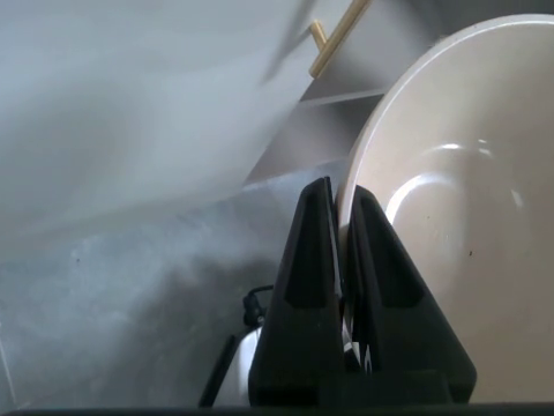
Q1. The bowl seen at 519,208 is how far from the camera? I need it in meters. Reply in plain English.
A1. In this image, the depth of the bowl seen at 519,208 is roughly 0.167 metres.

Q2. The spot at 172,270 is how far from the camera? I need it in meters. Reply in plain English.
A2. In this image, the depth of the spot at 172,270 is roughly 0.772 metres.

Q3. The spot at 193,105 is how far from the camera? I need it in meters. Reply in plain English.
A3. In this image, the depth of the spot at 193,105 is roughly 0.338 metres.

Q4. The spot at 387,124 is how far from the camera? I need it in meters. Reply in plain English.
A4. In this image, the depth of the spot at 387,124 is roughly 0.133 metres.

Q5. The spot at 522,124 is how far from the camera? I need it in meters. Reply in plain English.
A5. In this image, the depth of the spot at 522,124 is roughly 0.152 metres.

Q6. The spot at 120,108 is how far from the camera? I need it in meters. Reply in plain English.
A6. In this image, the depth of the spot at 120,108 is roughly 0.296 metres.

Q7. Q: distance between the bowl seen at 519,208 and the spot at 472,258? I need it in meters. Reply in plain English.
A7. The straight-line distance between the bowl seen at 519,208 and the spot at 472,258 is 0.032 metres.

Q8. Along the viewing direction, how far away is the spot at 10,113? I need it in meters. Reply in plain English.
A8. The spot at 10,113 has a depth from the camera of 0.254 metres.

